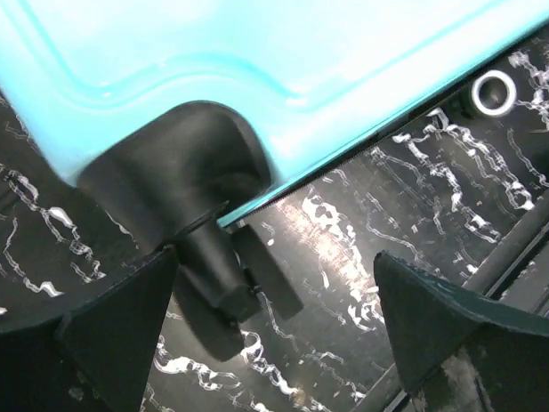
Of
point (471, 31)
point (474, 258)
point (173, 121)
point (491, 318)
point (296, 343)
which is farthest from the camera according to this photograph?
point (474, 258)

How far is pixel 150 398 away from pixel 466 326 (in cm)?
36.2

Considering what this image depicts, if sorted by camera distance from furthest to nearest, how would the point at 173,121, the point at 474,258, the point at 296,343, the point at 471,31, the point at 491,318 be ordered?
the point at 474,258 > the point at 296,343 > the point at 471,31 > the point at 173,121 > the point at 491,318

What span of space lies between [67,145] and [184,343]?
0.922 ft

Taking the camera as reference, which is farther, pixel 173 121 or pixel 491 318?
pixel 173 121

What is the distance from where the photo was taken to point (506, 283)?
406 mm

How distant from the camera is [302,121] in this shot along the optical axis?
14.4cm

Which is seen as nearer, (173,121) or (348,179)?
(173,121)

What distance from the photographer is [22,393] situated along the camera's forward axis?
0.207 ft

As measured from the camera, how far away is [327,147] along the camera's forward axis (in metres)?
0.151

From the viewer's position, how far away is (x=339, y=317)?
376mm

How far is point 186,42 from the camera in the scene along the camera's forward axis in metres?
0.131

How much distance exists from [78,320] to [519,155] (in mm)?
481

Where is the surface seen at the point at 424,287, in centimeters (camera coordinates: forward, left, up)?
(9.7, -4.2, -2.3)

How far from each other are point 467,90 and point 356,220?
0.177 meters

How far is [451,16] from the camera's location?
0.511 ft

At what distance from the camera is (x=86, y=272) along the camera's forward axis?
342mm

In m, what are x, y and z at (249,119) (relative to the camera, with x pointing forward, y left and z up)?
(0.139, 0.010, 0.035)

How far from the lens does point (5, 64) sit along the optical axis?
120mm

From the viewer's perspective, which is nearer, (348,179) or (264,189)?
(264,189)

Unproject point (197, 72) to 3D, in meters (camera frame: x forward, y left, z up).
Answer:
(0.133, 0.029, 0.051)

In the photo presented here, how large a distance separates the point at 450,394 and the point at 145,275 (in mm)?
94

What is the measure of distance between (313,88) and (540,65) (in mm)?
427
